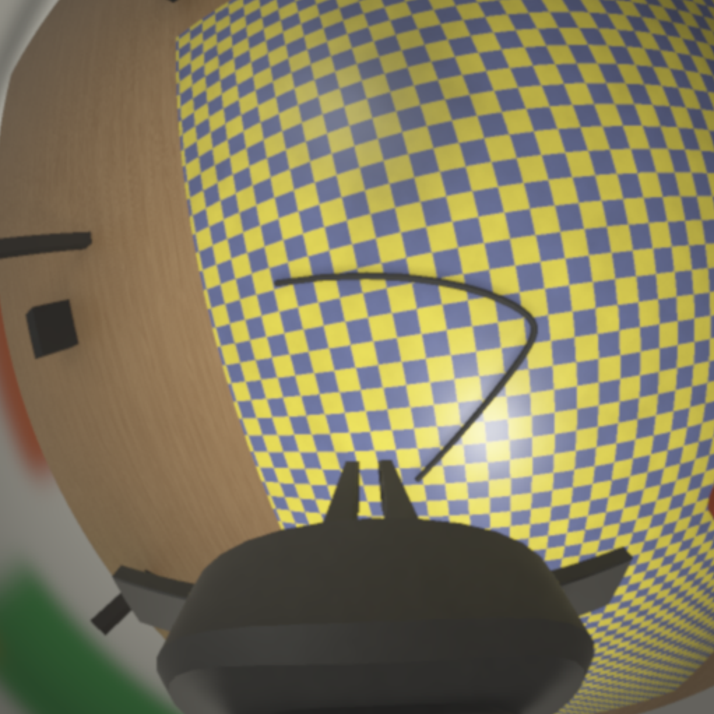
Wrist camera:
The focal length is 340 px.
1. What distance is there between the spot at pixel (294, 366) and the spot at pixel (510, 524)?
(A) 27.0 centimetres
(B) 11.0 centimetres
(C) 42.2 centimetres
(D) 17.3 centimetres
A
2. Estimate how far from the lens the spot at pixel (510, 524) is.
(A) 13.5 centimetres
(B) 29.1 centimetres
B
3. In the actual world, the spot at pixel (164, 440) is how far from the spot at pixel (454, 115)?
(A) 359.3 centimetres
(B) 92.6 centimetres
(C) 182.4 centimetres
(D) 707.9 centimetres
C
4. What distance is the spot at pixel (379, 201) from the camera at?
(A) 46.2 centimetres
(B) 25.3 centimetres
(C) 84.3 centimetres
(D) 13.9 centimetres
B
